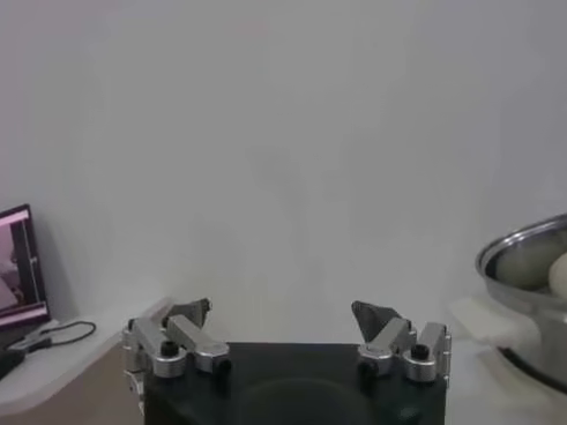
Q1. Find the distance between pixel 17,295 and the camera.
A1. 74.2 cm

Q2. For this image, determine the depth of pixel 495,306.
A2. 32.4 cm

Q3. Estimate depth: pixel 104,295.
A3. 76.9 cm

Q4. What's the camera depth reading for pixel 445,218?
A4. 64.5 cm

